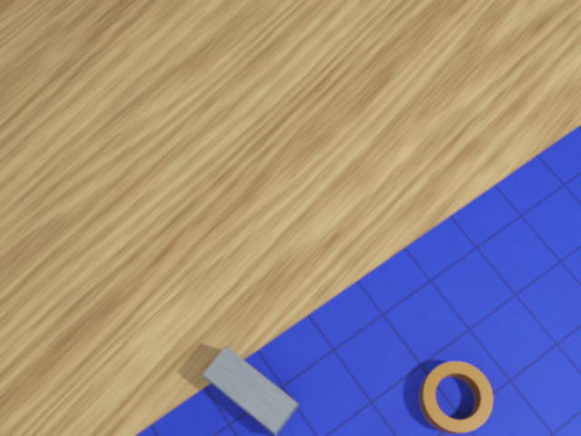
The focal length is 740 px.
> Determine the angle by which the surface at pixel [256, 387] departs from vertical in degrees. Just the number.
90
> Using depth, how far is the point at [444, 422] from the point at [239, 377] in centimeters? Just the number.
14.5
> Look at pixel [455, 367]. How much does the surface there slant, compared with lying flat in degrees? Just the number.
0
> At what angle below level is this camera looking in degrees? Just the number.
70
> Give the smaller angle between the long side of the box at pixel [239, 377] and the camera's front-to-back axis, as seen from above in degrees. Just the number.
54
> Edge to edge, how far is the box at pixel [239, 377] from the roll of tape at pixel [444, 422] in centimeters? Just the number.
8.7
